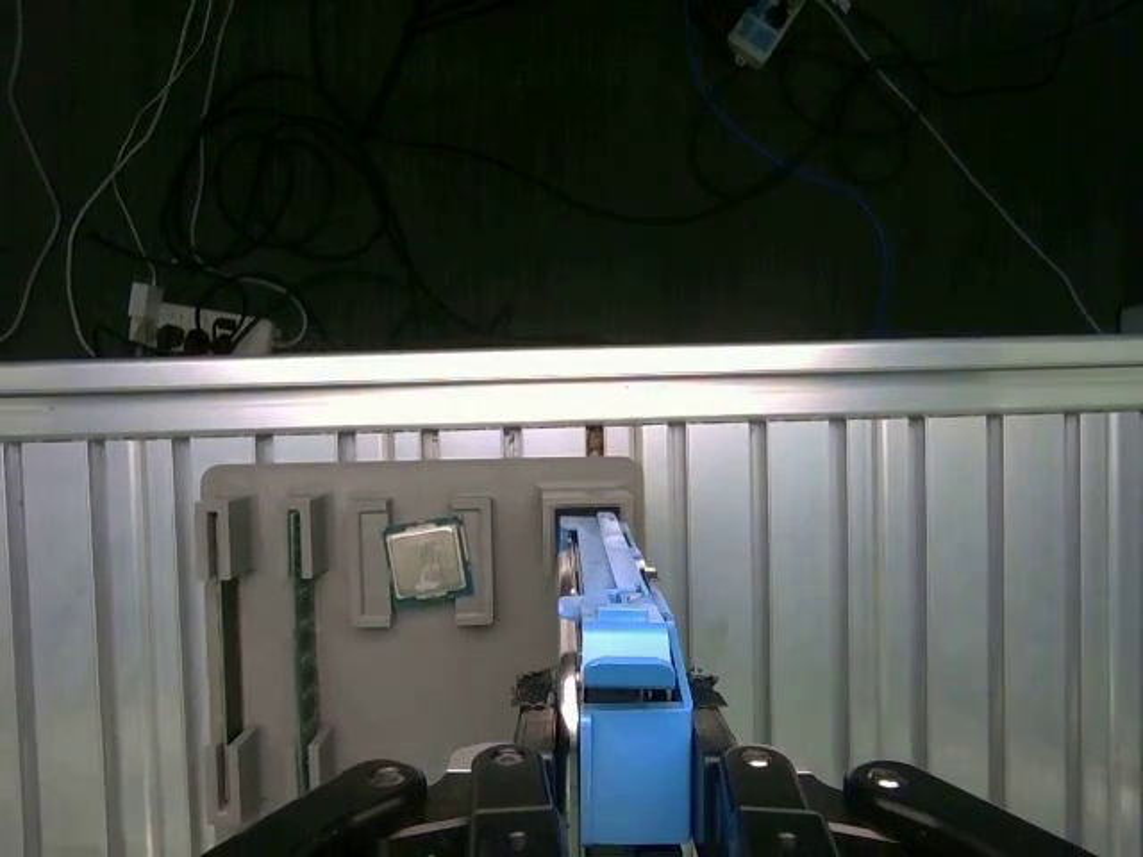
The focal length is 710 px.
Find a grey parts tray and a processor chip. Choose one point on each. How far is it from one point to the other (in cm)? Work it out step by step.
Grey parts tray: at (334, 677), depth ≈ 33.1 cm
Processor chip: at (425, 552), depth ≈ 31.9 cm
Offset in the image plane ≈ 7.6 cm
Depth offset = 33.1 − 31.9 = 1.2 cm
Straight-line distance = √(offset in the image plane² + depth offset²) = √(7.6² + 1.2²) = 7.7 cm
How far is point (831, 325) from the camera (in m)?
1.193
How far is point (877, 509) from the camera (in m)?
0.349
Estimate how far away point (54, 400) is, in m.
0.333
